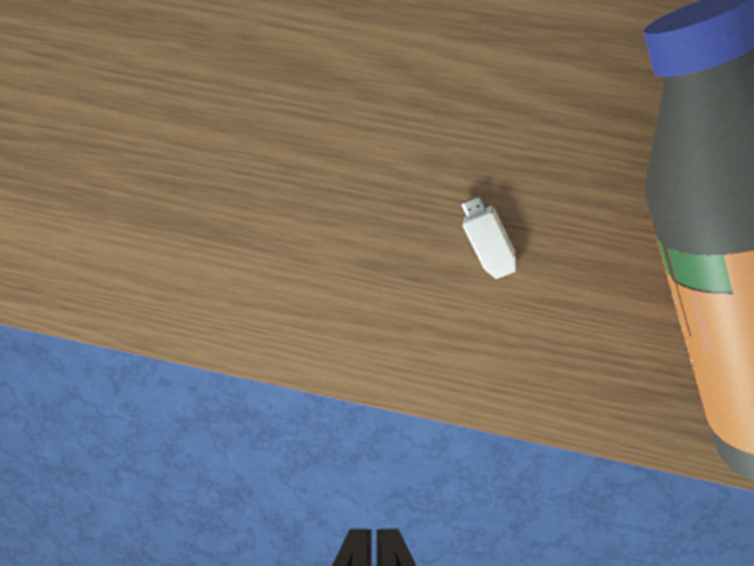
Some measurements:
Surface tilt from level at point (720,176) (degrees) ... 29
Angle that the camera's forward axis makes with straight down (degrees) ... 31
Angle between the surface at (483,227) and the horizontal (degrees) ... 0
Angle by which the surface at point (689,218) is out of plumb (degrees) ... 49
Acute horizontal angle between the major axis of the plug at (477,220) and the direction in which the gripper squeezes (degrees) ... 62
